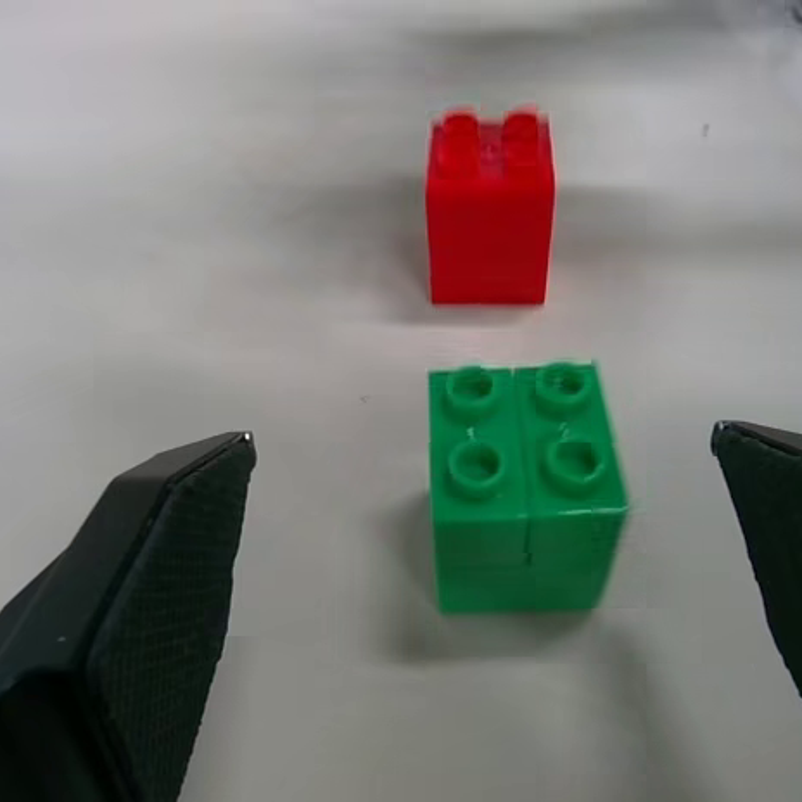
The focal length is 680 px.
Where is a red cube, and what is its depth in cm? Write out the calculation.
Location: (491, 173)
Endpoints: (490, 123), (490, 303)
Size in pixels = 303 - 123 = 180 px
Physical size ≈ 4.8 cm
Depth = focal length · physical size / size in pixels = 680 · 4.8 / 180 = 18.1 cm
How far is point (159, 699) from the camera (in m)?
0.067
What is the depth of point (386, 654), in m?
0.121
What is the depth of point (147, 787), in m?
0.064
